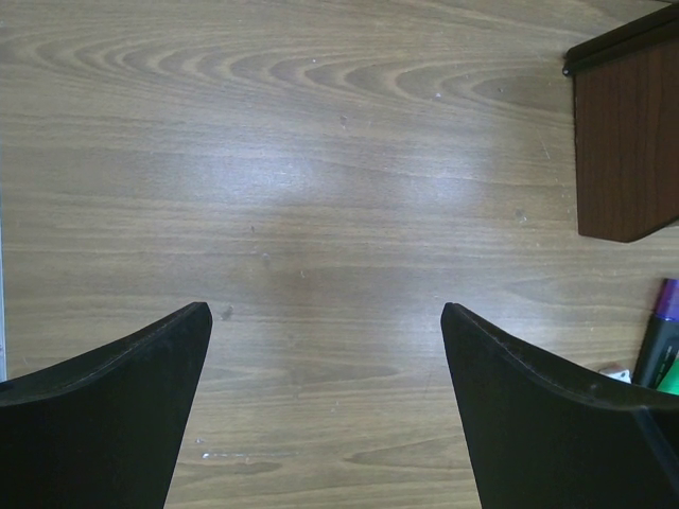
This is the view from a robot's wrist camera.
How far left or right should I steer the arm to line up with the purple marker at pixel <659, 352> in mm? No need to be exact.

264 to the right

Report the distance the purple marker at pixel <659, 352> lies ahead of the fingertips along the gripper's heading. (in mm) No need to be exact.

74

